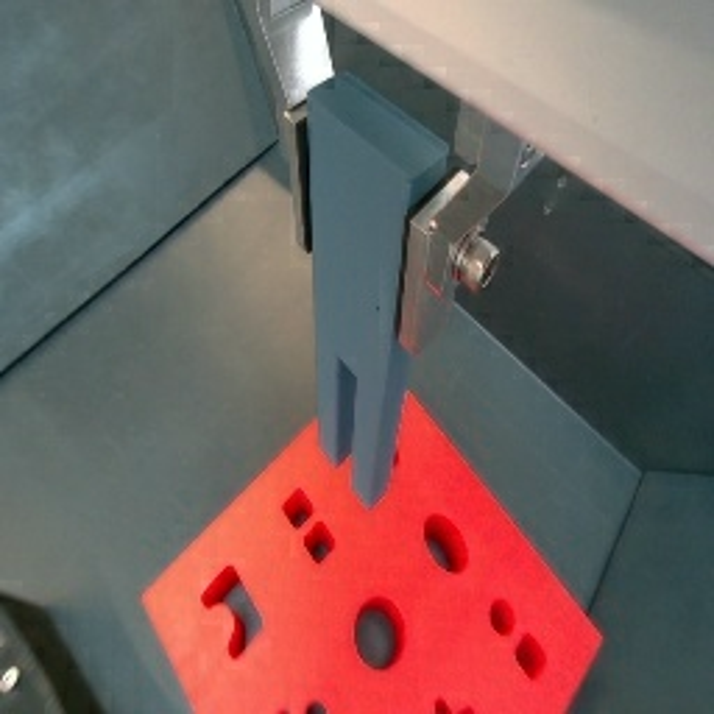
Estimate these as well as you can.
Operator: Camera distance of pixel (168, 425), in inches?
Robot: I'd say 15.7 inches.
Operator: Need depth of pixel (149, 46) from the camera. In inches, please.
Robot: The camera is 18.2 inches from pixel (149, 46).
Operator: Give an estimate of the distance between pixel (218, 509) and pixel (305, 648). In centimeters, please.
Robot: Estimated: 12.6 centimeters.
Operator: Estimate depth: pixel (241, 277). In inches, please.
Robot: Estimated at 18.4 inches.
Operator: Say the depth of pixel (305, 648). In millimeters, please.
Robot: The camera is 292 millimeters from pixel (305, 648).
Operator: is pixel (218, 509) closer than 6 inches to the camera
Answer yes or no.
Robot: no
